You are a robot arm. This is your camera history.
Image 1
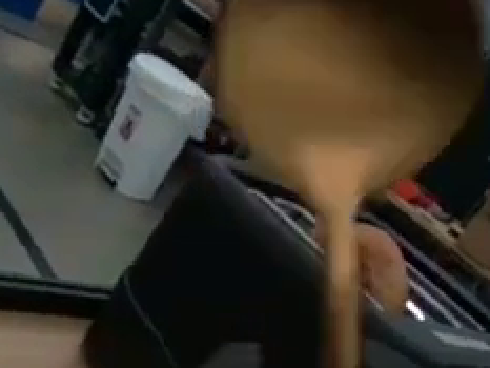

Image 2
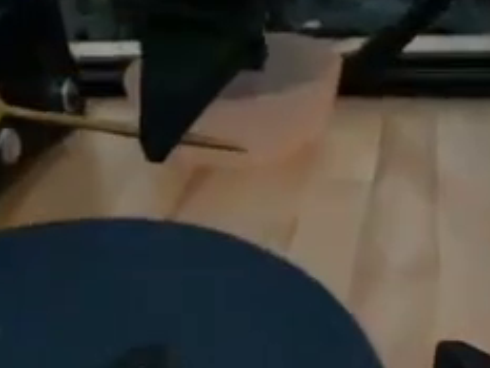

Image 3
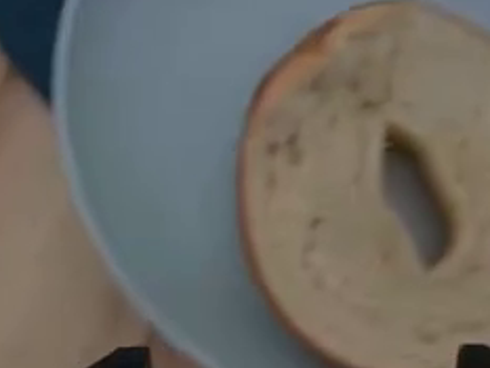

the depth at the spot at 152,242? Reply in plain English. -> Maybe 19.5 centimetres.
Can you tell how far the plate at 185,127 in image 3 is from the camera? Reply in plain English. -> I'd say 21.6 centimetres.
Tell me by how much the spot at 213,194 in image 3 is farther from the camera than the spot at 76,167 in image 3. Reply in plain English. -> I'd say 3.0 centimetres.
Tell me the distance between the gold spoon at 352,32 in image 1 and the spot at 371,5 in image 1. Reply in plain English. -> approx 0.6 centimetres
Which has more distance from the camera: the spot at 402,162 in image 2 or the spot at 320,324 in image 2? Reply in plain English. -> The spot at 402,162 in image 2 is farther.
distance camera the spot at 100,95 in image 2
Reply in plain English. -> Maybe 71.1 centimetres.
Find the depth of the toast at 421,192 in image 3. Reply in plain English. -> Around 19.2 centimetres.
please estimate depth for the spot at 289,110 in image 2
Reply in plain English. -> It's about 50.9 centimetres away.
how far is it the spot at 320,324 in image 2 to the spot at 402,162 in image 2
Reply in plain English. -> Roughly 20.5 centimetres in a straight line.
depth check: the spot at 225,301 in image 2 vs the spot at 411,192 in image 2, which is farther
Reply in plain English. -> That's the spot at 411,192 in image 2.
